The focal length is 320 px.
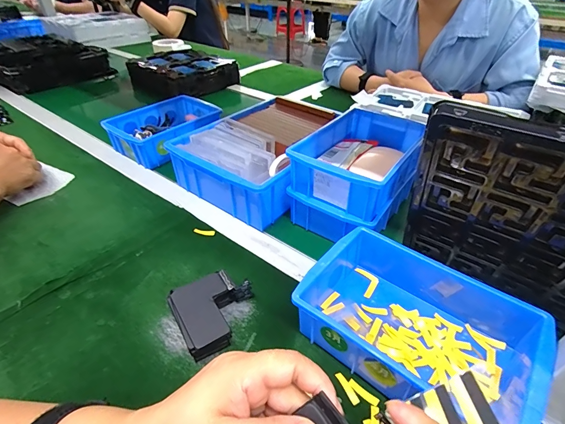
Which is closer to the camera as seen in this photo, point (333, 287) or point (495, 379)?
point (495, 379)

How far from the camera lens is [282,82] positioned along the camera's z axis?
1086 millimetres

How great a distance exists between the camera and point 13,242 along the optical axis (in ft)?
1.456

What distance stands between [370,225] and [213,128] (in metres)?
0.319

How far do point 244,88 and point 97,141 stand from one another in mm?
480

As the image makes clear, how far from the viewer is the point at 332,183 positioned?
39.5cm

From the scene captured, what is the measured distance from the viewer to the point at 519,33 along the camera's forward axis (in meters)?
0.696

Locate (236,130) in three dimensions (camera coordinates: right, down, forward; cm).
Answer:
(-7.8, -14.0, 55.0)

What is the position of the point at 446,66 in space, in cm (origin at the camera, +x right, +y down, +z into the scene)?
(41.1, -36.4, 79.7)

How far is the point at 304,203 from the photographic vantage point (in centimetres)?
43.6

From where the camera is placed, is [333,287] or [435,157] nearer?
[435,157]

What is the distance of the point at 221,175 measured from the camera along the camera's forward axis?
1.416ft

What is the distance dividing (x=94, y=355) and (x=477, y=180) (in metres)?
0.390

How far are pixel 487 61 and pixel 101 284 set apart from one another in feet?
2.950

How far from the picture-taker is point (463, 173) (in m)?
0.269

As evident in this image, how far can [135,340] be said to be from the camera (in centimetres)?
33.1

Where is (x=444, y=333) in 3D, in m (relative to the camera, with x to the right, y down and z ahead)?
(0.166, 0.124, 0.326)

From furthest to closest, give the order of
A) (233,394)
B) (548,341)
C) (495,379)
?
(495,379), (548,341), (233,394)

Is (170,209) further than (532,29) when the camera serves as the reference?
No

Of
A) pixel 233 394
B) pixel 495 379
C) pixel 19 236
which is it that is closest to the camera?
pixel 233 394

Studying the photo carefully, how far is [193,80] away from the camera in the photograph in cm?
88.1

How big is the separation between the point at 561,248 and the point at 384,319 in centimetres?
16.8

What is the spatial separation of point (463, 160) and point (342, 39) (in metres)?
0.796
